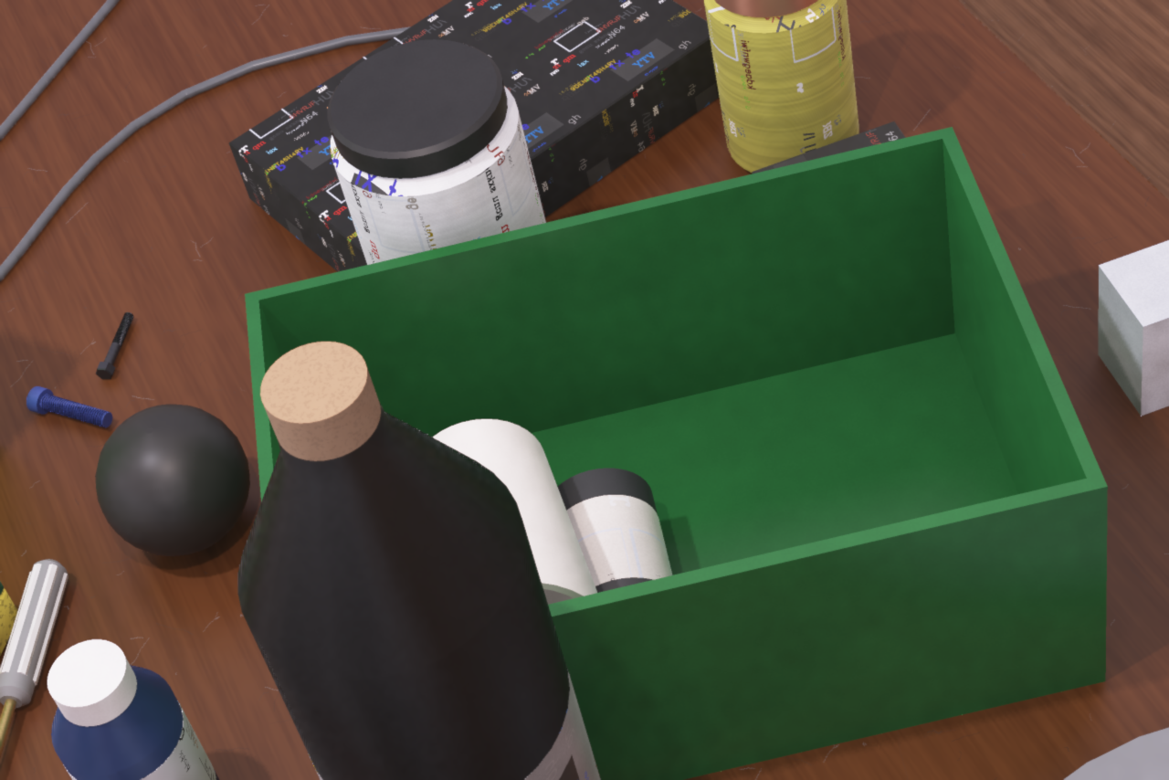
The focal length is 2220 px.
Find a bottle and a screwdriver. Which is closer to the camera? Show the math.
Bottle: pixel (400, 595), depth ≈ 62.7 cm
Screwdriver: pixel (30, 638), depth ≈ 95.0 cm
Compare the depths: 62.7 < 95.0
Closer: bottle
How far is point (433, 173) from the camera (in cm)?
91.8
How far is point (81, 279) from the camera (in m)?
1.123
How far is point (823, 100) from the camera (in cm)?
104.7
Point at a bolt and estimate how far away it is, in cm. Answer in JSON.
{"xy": [66, 407], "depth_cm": 105.0}
